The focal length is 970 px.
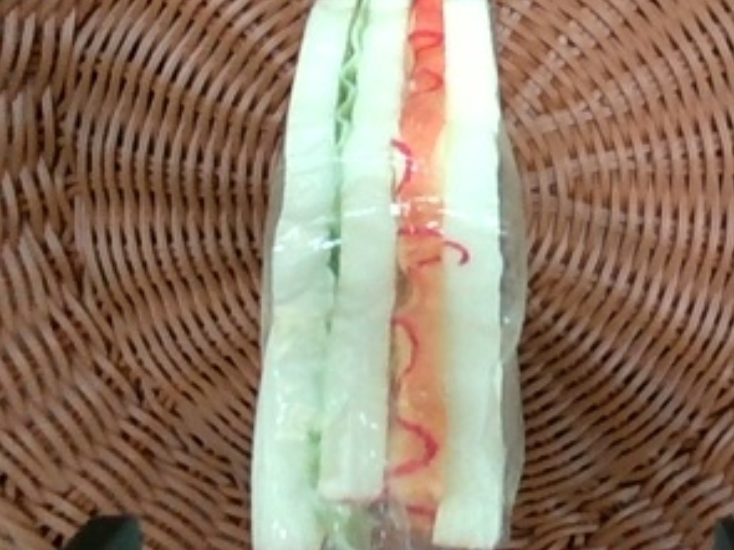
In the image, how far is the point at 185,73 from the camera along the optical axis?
283mm

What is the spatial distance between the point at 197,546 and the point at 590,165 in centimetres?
16.0

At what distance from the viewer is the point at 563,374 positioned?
11.23 inches

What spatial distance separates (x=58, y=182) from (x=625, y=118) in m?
0.168

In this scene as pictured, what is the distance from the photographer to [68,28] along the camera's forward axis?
0.286 meters

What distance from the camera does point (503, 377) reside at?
198mm

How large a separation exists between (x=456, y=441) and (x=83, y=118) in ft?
0.543

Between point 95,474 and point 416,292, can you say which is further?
point 95,474

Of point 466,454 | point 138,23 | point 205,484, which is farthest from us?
point 205,484

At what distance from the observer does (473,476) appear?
0.185m

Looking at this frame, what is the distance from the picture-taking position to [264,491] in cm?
18.8

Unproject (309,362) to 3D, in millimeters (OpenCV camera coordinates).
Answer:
(-11, 17, 198)

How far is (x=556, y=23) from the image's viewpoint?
262 mm

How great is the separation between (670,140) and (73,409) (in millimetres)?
190

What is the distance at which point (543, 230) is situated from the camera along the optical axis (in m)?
0.275

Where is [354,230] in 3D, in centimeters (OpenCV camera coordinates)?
(-0.2, -1.0, 21.1)

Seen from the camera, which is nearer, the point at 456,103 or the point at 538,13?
the point at 456,103
